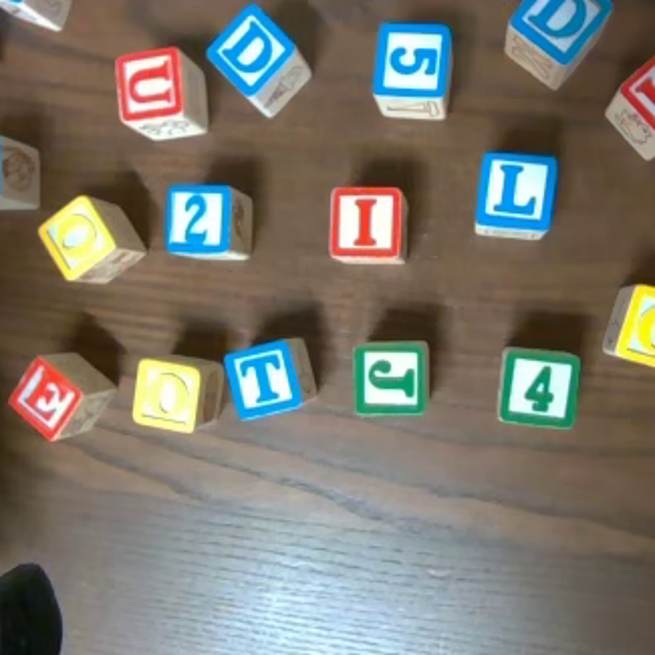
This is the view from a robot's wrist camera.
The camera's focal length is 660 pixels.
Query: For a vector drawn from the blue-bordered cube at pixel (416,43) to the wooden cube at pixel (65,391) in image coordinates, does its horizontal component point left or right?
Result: left
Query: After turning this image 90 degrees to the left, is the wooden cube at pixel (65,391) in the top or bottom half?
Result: bottom
